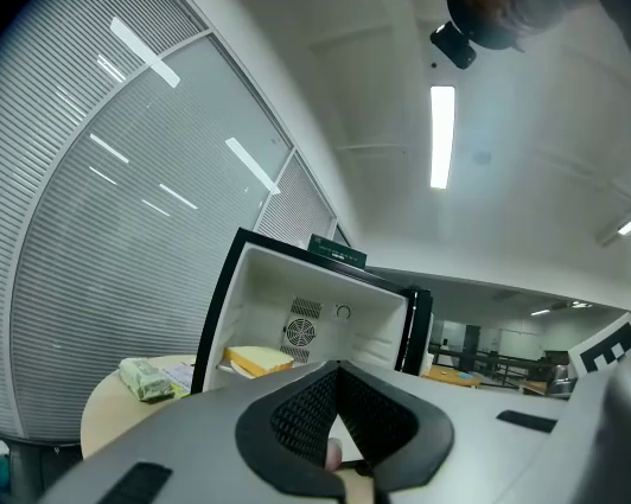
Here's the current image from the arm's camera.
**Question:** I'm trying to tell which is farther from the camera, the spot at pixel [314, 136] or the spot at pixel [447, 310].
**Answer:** The spot at pixel [447, 310]

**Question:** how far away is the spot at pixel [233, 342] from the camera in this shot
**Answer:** 40 centimeters

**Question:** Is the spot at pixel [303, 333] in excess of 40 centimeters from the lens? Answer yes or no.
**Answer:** Yes

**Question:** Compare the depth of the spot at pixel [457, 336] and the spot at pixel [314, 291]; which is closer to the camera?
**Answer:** The spot at pixel [314, 291]

